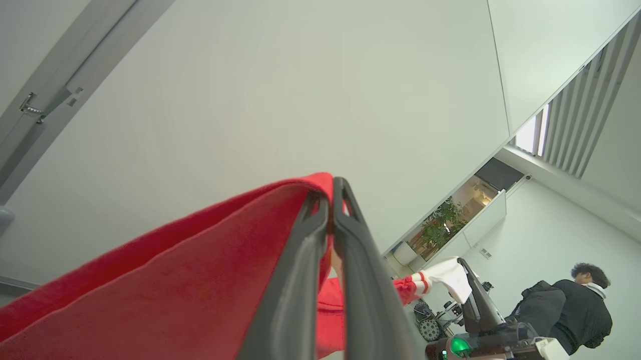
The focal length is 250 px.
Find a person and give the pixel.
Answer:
(576, 310)

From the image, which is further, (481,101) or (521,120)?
(521,120)

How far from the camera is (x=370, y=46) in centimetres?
47.0

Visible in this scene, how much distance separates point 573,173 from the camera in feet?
8.903

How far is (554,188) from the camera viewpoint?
9.670 ft

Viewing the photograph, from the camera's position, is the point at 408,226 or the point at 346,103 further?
the point at 408,226

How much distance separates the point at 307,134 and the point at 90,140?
0.350m

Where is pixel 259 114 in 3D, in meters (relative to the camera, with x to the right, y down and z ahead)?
(-0.109, -0.105, 0.440)

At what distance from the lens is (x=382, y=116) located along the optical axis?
574mm

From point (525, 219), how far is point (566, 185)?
592 mm

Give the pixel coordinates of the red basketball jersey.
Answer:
(175, 285)

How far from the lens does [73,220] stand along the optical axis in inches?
15.39

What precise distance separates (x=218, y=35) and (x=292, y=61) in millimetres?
122

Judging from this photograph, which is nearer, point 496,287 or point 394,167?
point 394,167

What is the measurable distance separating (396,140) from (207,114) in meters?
0.448

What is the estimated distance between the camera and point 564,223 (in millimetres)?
2777

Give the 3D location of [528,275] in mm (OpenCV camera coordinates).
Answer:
(2371, 1176, 2693)

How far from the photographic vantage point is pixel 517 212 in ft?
10.152

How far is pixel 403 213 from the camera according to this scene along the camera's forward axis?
0.814 meters
